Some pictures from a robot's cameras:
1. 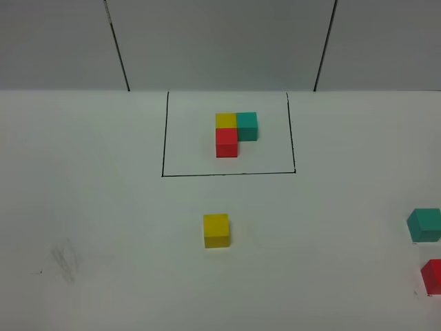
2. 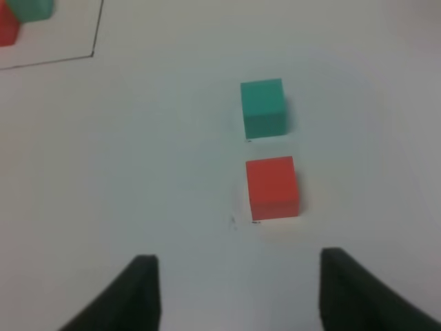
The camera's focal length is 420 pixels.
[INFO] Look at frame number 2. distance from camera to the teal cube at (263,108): 0.381 m
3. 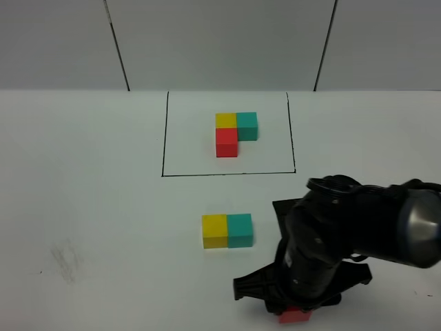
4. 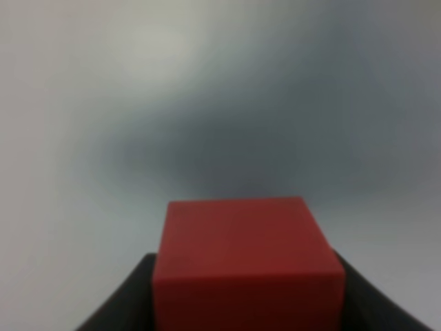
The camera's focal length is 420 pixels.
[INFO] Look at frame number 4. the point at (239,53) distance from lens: 0.153 m
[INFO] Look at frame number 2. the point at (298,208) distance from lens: 0.352 m
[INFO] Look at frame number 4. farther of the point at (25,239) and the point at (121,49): the point at (25,239)
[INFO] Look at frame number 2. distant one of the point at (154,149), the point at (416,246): the point at (154,149)
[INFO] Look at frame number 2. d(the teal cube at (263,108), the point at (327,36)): 0.155 m
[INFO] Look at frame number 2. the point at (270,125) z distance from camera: 0.393 m
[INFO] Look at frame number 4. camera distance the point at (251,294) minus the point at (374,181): -0.075 m
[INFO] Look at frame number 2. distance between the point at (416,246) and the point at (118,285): 0.306 m
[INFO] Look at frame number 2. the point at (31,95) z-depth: 0.473 m
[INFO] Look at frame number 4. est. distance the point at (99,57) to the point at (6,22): 0.035 m
